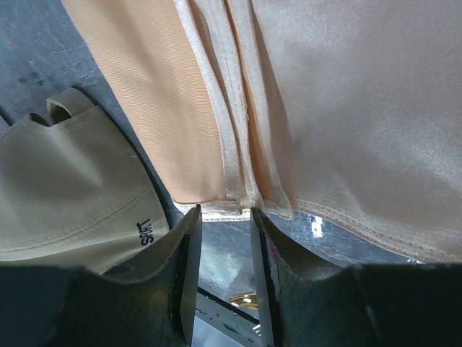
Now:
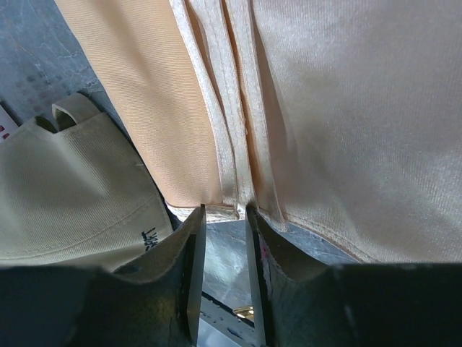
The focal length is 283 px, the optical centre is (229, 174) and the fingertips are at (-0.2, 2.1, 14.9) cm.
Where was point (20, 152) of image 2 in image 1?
[15, 147]
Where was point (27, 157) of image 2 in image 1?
[22, 151]
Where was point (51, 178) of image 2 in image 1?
[47, 170]
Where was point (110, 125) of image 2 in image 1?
[104, 117]
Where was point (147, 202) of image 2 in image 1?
[142, 192]
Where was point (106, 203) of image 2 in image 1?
[102, 194]
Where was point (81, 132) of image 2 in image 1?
[76, 124]
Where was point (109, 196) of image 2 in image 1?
[104, 186]
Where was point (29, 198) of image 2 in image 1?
[26, 190]
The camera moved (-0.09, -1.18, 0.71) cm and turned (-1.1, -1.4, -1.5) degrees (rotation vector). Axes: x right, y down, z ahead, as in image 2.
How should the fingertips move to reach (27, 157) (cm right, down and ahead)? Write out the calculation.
Match in image 1: (22, 151)
Lens distortion: small
Corrected for the turn = (22, 151) rotated by (1.1, 1.4, 1.5) degrees = (33, 141)
Disparity in y = 141 − 157 = -16 px
Pixels from centre = 141 − 174 = -33 px
Depth = (focal length × move down − pixels from centre × move ahead) ÷ disparity = (283 × (-1.18) − (-33) × 0.71) ÷ (-16) = (-333.94 − (-23.43)) ÷ (-16) = -310.51 ÷ (-16) = 19.4 cm
Right of the camera ≈ -14.1 cm
Down from the camera ≈ -1.1 cm
From the fingertips = (right, down, depth) − fingertips = (-14.1, -1.1, 19.4) − (-0.2, 2.1, 14.9) = (-13.9, -3.2, 4.5) cm
If I closed now, would that point be between the fingertips? no
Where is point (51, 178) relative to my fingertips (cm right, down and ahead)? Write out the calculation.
Match in image 1: (47, 170)
Lens distortion: small
Corrected for the turn = (47, 170) rotated by (1.1, 1.4, 1.5) degrees = (57, 160)
Disparity in y = 160 − 178 = -18 px
Pixels from centre = 160 − 174 = -14 px
Depth = (focal length × move down − pixels from centre × move ahead) ÷ disparity = (283 × (-1.18) − (-14) × 0.71) ÷ (-18) = (-333.94 − (-9.94)) ÷ (-18) = -324 ÷ (-18) = 18.0 cm
Right of the camera ≈ -11.5 cm
Down from the camera ≈ 0.3 cm
From the fingertips = (right, down, depth) − fingertips = (-11.5, 0.3, 18.0) − (-0.2, 2.1, 14.9) = (-11.3, -1.8, 3.1) cm
If I closed now, would that point be between the fingertips? no
